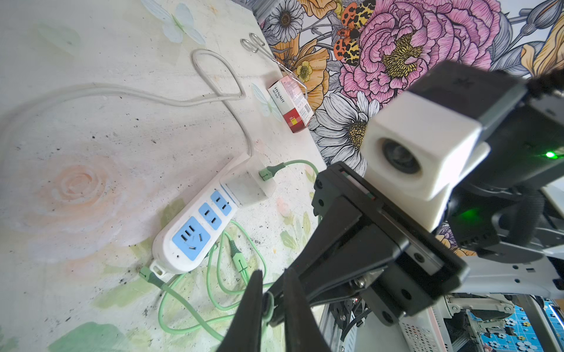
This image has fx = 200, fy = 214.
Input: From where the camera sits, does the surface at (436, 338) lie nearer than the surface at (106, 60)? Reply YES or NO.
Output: NO
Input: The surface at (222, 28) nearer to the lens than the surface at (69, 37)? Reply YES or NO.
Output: NO
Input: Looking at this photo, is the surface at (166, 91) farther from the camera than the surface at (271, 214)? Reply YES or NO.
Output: NO
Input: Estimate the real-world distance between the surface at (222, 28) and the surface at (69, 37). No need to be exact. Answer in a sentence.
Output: Measured in 3D, the distance from the surface at (222, 28) to the surface at (69, 37) is 316 mm.
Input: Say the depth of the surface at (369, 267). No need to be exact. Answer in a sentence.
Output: From where the picture was taken, the surface at (369, 267) is about 112 mm away.
